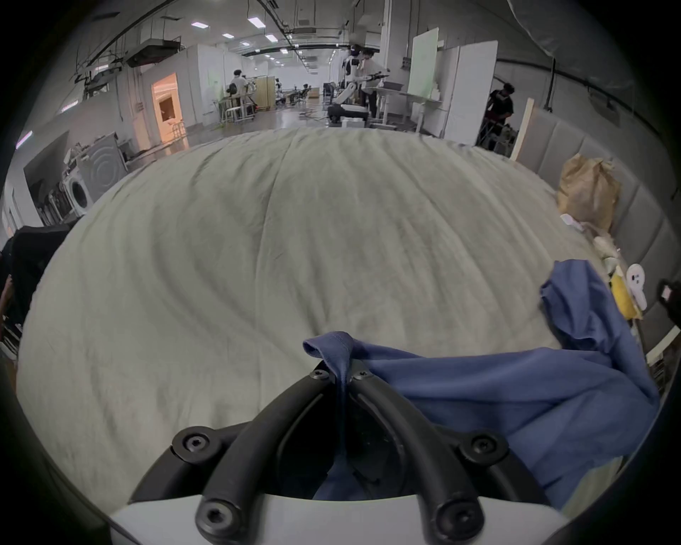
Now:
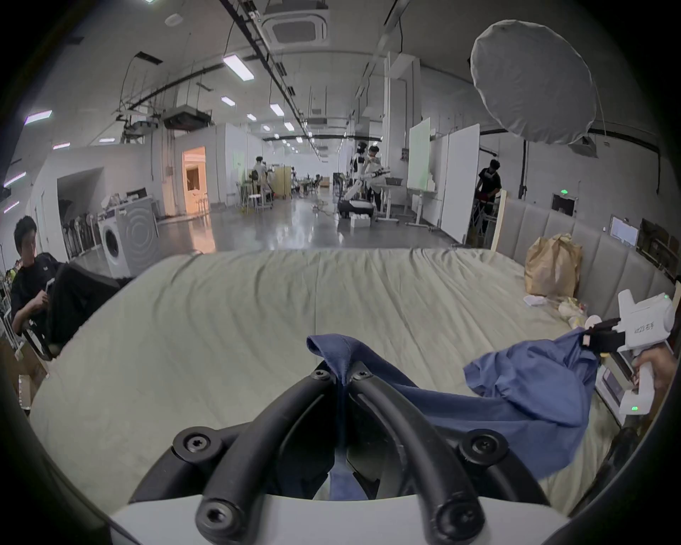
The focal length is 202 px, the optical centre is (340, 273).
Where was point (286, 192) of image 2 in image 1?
[269, 104]
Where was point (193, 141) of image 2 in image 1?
[163, 71]
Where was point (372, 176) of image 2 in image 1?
[367, 79]
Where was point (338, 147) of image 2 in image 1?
[329, 58]
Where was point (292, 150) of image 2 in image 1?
[276, 63]
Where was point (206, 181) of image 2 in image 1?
[181, 106]
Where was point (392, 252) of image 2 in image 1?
[395, 133]
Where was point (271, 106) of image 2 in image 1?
[250, 20]
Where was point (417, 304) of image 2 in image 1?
[442, 181]
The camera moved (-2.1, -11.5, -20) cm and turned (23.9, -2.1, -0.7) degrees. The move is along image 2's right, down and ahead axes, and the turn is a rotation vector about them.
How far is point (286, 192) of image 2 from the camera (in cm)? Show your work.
Match in image 1: (269, 104)
Lens distortion: too large to triangulate
Depth ≈ 628.5 cm
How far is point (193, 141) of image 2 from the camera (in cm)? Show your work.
Match in image 1: (163, 71)
Lens distortion: too large to triangulate
Depth ≈ 457.6 cm
